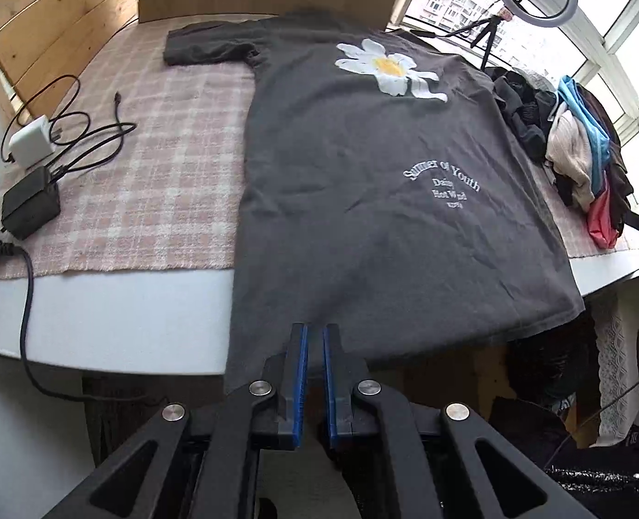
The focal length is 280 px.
1. I want to know how far point <448, 252> is from the camera.
Estimated at 27.9 centimeters.
2. Out of point <459, 305> and point <161, 448>, which is closer in?
The nearer one is point <161, 448>.
3. Length of the straight line joining point <389, 329> and point <373, 214>?
It comes to 10.9 centimeters.
4. From this vantage point, how far off is point <370, 389>?
I'd say 7.3 centimeters.
5. Estimate how far from the lens point <389, 329> is.
Depth: 23.6 centimeters.
6. how far away is point <373, 214> from the camera in this shot
26.7 centimeters or so.
